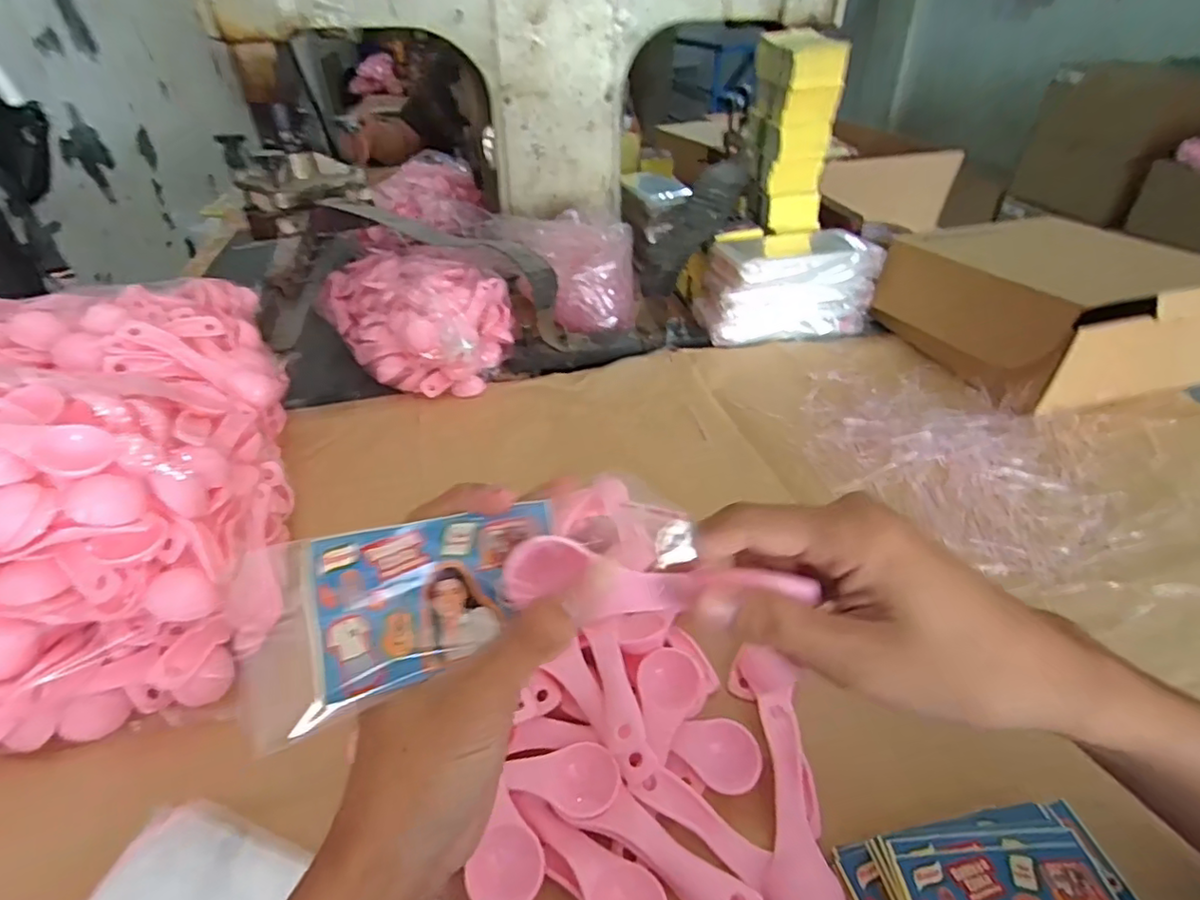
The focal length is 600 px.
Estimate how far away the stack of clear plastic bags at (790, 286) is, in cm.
72.9
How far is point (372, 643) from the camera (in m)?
0.215
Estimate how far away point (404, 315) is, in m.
0.625
